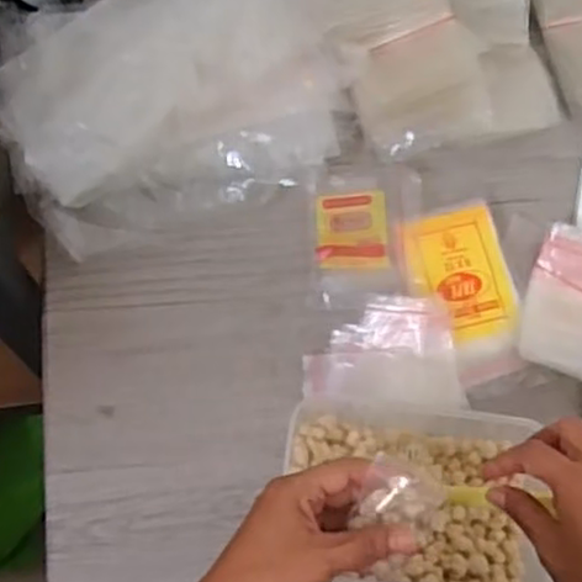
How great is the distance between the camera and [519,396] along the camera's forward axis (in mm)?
688

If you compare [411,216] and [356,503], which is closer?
[356,503]

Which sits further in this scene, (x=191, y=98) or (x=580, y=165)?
(x=580, y=165)

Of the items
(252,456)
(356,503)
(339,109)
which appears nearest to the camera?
(356,503)

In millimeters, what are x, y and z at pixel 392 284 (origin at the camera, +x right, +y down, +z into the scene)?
(83, -5, 686)

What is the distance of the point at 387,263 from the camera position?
2.267ft

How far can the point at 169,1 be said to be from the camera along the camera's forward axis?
66.0cm

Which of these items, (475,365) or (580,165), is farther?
(580,165)

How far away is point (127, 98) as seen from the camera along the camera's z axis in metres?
0.659

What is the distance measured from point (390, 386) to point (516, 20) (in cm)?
34.9

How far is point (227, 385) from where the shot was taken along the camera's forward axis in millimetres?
676

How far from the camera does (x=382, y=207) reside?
2.307ft

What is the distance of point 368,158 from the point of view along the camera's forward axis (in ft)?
2.423

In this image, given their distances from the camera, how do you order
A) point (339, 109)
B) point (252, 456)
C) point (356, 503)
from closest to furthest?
1. point (356, 503)
2. point (252, 456)
3. point (339, 109)

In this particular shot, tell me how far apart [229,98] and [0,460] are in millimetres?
746

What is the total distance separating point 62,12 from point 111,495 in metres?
0.406

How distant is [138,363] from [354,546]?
279mm

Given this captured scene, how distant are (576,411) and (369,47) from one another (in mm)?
347

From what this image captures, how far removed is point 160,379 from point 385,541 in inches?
10.67

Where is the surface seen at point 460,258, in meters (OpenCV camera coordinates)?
(0.139, -0.026, 0.691)

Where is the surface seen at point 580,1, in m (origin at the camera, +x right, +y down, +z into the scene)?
(0.264, -0.264, 0.783)

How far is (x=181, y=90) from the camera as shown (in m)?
0.665

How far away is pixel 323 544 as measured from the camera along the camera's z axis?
0.461 meters
